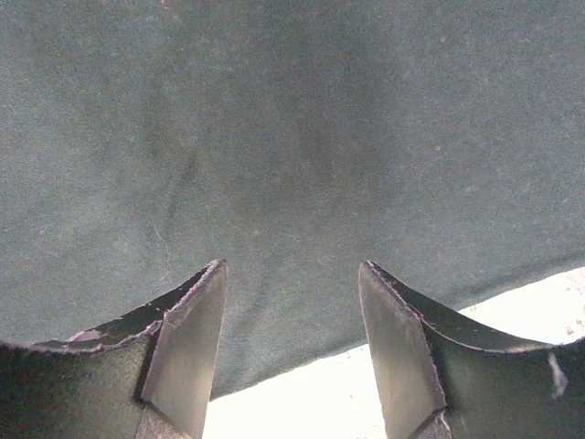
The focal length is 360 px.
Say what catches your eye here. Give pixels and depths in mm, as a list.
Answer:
- black t-shirt [292,137]: 157 mm

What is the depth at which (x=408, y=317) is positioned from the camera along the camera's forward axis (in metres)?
0.088

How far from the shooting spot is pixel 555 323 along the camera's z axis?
0.206 metres

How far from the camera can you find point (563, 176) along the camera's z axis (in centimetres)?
16.6

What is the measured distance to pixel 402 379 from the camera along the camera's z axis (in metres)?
0.092

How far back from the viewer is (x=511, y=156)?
161mm

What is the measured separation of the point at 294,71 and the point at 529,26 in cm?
9.4

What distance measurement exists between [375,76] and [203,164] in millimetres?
83

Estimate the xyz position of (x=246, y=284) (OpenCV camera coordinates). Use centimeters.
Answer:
(-2.6, 3.3, 19.0)

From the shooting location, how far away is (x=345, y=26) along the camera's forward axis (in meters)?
0.139

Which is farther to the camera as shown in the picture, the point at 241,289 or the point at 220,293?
the point at 241,289

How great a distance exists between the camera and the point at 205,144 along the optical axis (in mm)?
158

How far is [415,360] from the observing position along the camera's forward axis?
82 millimetres

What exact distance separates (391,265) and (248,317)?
0.084 m

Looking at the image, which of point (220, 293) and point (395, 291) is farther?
point (220, 293)

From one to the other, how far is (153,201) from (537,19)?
179 millimetres

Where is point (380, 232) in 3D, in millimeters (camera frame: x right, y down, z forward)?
(42, 5, 178)
